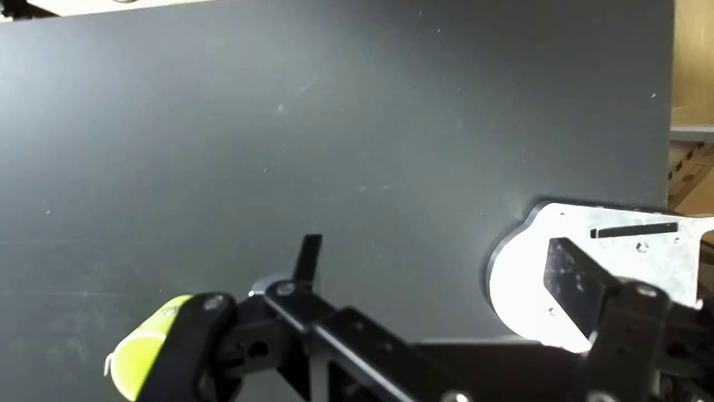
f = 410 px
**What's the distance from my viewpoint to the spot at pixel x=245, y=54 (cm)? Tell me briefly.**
Roughly 44.7 cm from the viewpoint.

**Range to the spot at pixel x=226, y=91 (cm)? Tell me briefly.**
The camera is 45.4 cm from the spot at pixel x=226, y=91.

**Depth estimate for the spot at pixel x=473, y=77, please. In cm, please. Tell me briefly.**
45.2 cm.

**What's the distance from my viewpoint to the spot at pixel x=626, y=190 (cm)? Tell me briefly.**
It's 47.9 cm away.

